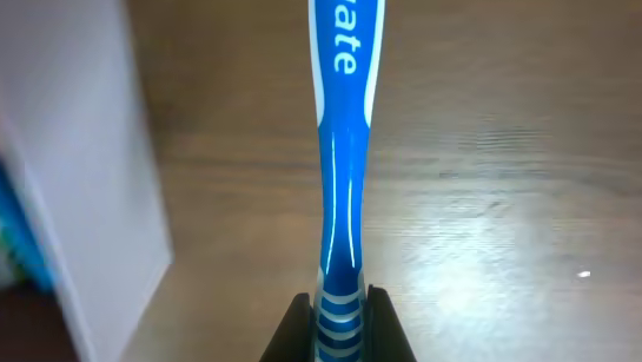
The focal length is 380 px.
estimated depth of the blue Colgate toothbrush at pixel (341, 139) (cm): 7.3
point (455, 106) camera range (cm): 20.3
point (589, 170) distance from the blue Colgate toothbrush at pixel (341, 139) (cm): 21.4
farther from viewpoint point (371, 323) vs point (61, 131): point (61, 131)
